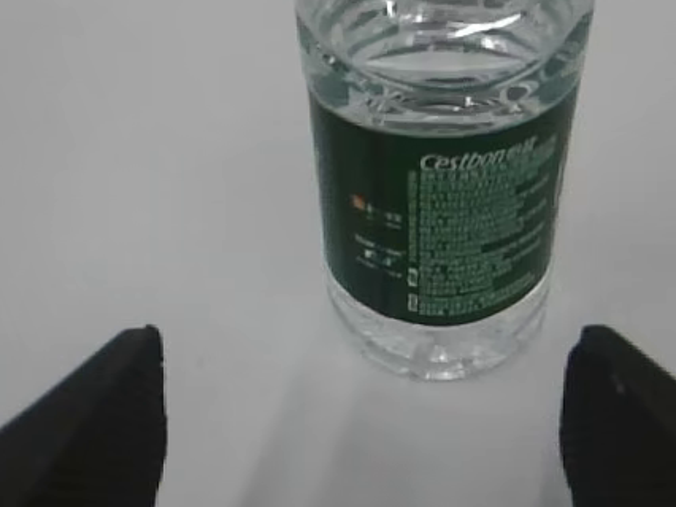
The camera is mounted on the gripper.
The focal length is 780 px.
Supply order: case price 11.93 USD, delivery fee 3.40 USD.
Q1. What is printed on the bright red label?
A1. The label is dark green, not red.

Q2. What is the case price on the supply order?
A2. The case price is 11.93 USD.

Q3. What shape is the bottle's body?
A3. The bottle's body is roughly cylindrical.

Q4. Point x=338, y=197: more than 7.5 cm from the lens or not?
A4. Yes

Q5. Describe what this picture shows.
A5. A clear bottle with a dark green Cestbon label stands on a pale surface, with two dark gripper fingers at the lower edges of the view.

